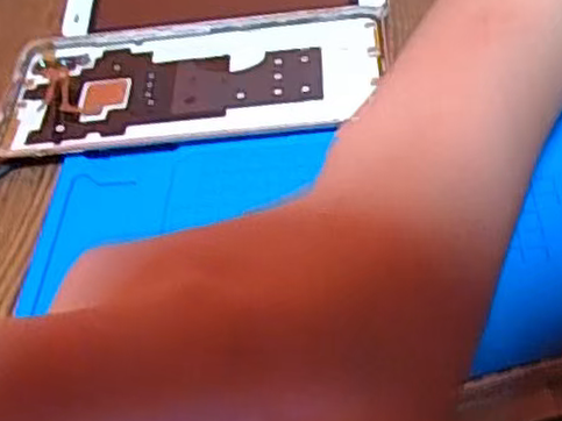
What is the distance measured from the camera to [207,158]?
28.9 cm

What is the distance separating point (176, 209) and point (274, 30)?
10.7cm

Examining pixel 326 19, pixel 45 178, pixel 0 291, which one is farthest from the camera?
pixel 326 19

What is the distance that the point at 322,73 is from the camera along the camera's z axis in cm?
31.9

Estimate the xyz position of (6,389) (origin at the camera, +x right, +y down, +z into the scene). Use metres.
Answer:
(-0.030, 0.020, 0.086)

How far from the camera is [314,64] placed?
0.321m

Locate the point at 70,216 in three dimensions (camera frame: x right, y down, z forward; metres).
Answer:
(-0.073, 0.003, 0.281)

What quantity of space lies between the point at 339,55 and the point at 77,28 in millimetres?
117

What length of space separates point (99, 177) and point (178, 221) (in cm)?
4.1

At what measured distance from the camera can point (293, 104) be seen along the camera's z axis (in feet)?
0.986

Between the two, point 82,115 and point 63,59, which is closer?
point 82,115

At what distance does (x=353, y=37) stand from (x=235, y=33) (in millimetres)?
52

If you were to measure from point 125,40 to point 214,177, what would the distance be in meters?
0.098

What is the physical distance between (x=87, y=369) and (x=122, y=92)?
24.6cm

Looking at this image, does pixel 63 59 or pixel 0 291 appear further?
pixel 63 59

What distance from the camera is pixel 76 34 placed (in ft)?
1.158

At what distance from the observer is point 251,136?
29.1 centimetres

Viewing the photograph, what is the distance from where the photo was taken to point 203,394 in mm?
99

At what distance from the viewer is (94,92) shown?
1.080 ft

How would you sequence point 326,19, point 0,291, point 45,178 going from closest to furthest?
point 0,291
point 45,178
point 326,19

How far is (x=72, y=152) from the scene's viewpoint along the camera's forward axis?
302 mm

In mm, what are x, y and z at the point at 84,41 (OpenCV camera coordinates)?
(-82, -71, 349)
